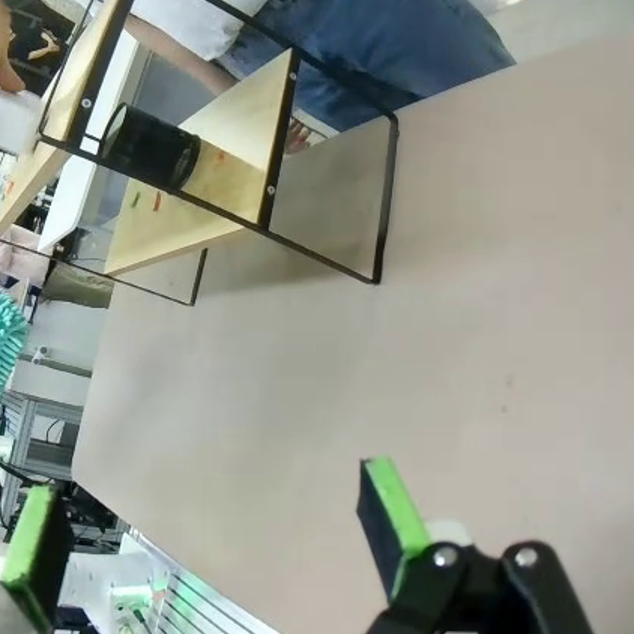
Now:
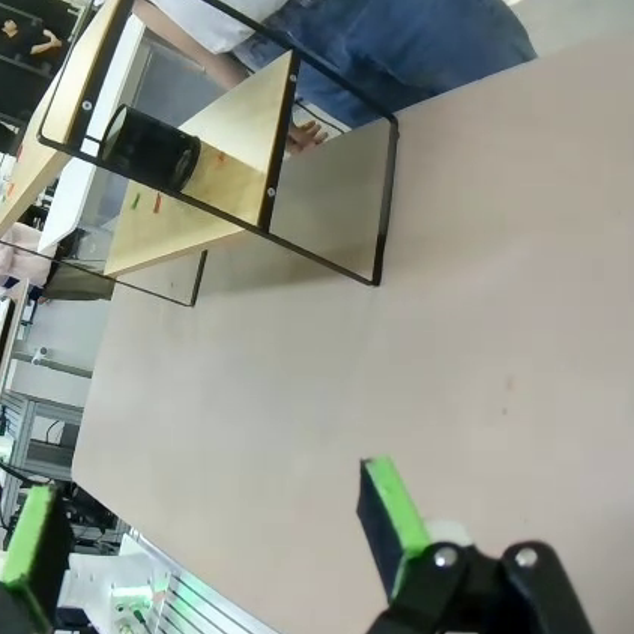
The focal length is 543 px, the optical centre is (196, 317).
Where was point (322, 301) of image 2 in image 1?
[322, 299]
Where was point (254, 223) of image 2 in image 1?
[254, 221]
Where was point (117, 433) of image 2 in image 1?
[117, 432]
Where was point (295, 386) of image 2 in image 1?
[295, 385]
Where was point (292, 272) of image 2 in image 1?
[292, 271]
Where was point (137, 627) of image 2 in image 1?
[137, 626]
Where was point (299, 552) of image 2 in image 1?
[299, 550]
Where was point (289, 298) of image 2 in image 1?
[289, 296]
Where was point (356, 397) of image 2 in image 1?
[356, 395]
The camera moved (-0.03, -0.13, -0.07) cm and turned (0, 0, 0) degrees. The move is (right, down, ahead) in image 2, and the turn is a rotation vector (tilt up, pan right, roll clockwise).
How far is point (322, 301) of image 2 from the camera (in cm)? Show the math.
Match in image 1: (322, 299)
Lens distortion: small
Corrected for the turn = (322, 299) rotated by (0, 0, 0) degrees = (322, 299)
Parallax in y = 299 - 301 = -2 px, too small to triangulate
Estimated depth ~ 61.0 cm
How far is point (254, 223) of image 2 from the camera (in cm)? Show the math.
Match in image 1: (254, 221)
Lens distortion: small
Corrected for the turn = (254, 221) rotated by (0, 0, 0) degrees = (254, 221)
Parallax in y = 221 - 223 = -2 px, too small to triangulate
Estimated depth ~ 46.5 cm
